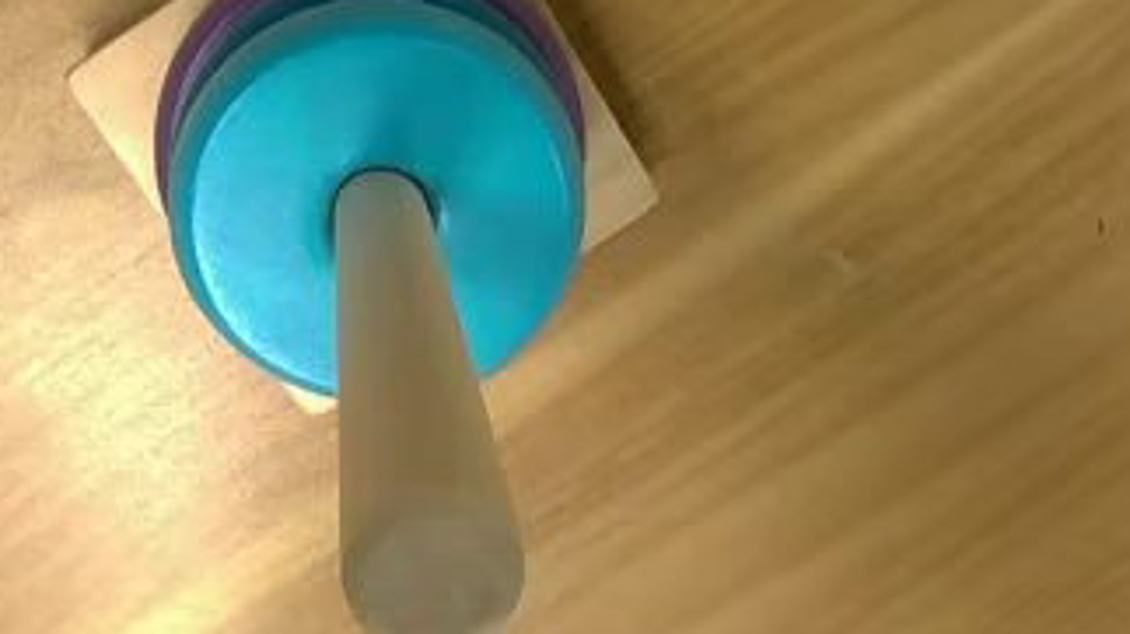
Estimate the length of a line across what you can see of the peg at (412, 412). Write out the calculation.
Actual size: about 1.5 cm
Edges: (337, 414), (487, 411)
Apparent size = sqrt((487 - 337)^2 + (414 - 411)^2) = 150 px
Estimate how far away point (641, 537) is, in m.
0.31
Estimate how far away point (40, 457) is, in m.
0.30
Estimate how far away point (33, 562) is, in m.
0.30
